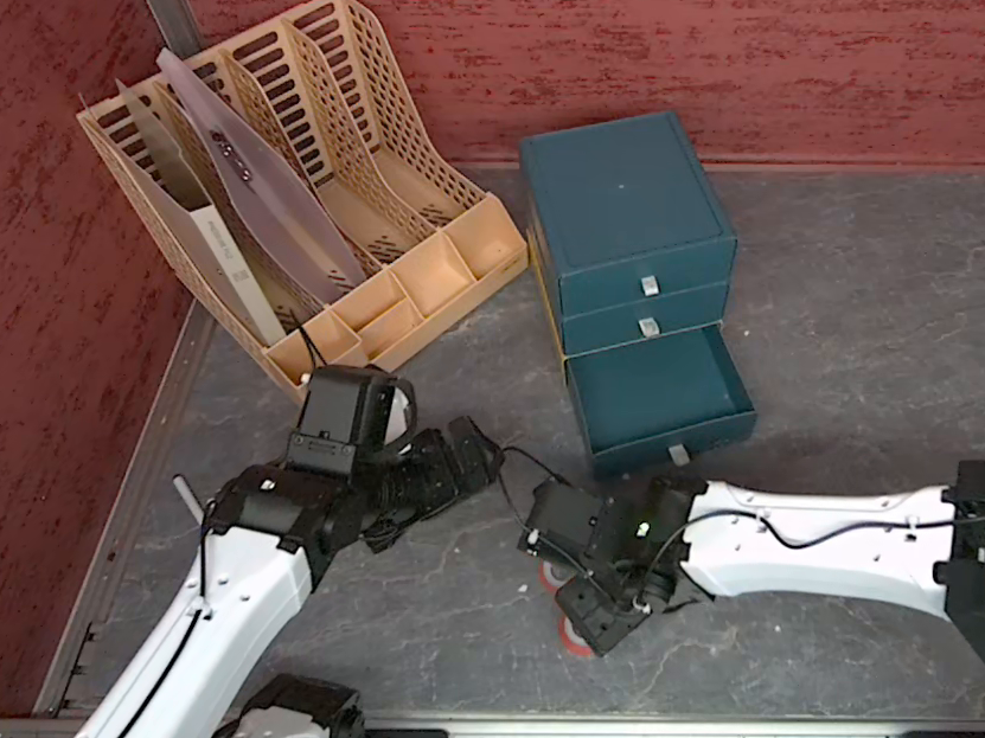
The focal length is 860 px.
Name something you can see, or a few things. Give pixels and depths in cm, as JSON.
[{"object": "grey translucent folder", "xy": [321, 257], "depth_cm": 113.2}, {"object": "white beige paper folder", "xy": [237, 262], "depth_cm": 83.1}]
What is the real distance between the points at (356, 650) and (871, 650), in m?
0.498
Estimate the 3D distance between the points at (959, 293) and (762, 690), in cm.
55.5
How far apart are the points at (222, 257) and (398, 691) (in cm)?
44.1
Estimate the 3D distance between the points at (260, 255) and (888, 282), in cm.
75.6
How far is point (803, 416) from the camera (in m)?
0.993
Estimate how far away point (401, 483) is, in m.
0.698
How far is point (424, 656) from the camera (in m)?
0.822
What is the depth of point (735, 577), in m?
0.560
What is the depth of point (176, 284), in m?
1.100
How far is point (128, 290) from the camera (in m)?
0.995
